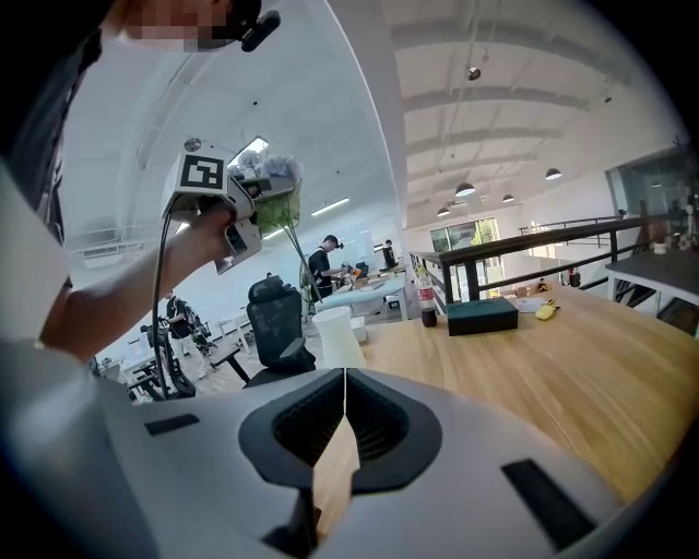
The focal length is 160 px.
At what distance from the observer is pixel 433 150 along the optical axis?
10.893 ft

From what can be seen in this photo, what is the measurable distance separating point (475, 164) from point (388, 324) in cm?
663.9

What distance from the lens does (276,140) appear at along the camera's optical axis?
226.2 centimetres

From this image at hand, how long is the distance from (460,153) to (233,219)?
237.73 inches

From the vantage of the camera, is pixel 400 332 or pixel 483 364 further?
pixel 400 332

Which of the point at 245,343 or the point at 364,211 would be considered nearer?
the point at 245,343

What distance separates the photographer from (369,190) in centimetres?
495.5

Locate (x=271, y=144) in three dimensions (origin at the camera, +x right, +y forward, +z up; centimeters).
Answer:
(-138.9, 232.2, 263.8)

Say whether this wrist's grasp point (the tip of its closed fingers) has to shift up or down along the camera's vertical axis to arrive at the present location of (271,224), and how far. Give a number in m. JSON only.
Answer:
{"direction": "up", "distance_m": 0.164}

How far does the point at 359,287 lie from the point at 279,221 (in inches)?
68.81

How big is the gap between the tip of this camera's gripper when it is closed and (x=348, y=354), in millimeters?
217

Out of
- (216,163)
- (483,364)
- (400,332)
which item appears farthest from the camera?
(400,332)

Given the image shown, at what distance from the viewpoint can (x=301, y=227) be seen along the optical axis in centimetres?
585.7

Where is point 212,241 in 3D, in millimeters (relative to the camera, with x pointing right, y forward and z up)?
(-185, 186, 63)

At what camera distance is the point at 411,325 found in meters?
0.690

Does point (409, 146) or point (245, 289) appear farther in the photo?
point (245, 289)

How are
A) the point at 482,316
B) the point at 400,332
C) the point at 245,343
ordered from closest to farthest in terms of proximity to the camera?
the point at 482,316, the point at 400,332, the point at 245,343

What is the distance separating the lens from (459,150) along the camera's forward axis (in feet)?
10.675

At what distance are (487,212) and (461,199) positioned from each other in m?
1.217

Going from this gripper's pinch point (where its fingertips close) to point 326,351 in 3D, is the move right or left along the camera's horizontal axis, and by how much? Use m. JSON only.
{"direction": "left", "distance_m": 0.034}

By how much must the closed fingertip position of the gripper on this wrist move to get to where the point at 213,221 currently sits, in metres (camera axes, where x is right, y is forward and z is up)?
(-0.172, 0.071, 0.142)

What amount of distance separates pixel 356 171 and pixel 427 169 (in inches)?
90.07

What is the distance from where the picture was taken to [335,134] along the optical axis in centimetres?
255.4

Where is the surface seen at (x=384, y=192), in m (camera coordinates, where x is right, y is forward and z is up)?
(1.242, 4.862, 3.087)

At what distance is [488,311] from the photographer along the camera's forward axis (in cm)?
44.5

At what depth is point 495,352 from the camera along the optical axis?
350mm

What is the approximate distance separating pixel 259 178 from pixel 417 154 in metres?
5.151
